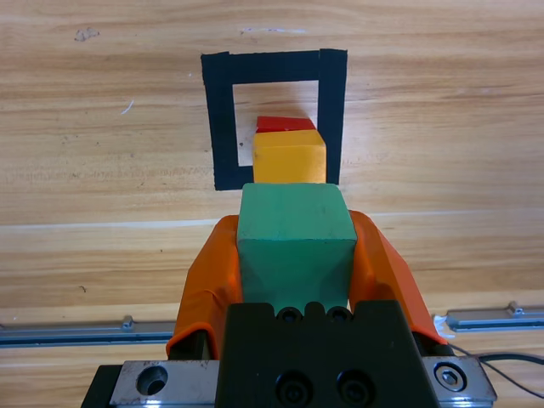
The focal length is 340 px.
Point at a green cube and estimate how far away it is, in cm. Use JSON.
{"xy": [295, 243], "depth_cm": 11.6}
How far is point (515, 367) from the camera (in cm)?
37.6
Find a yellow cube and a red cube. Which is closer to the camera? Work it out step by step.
Yellow cube: at (290, 157), depth: about 18.3 cm
Red cube: at (280, 124), depth: about 23.0 cm
Depths: 18.3 < 23.0
Closer to the camera: yellow cube
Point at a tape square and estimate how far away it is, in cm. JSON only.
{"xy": [219, 119], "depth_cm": 25.2}
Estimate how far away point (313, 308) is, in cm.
8.5
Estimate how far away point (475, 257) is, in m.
0.311
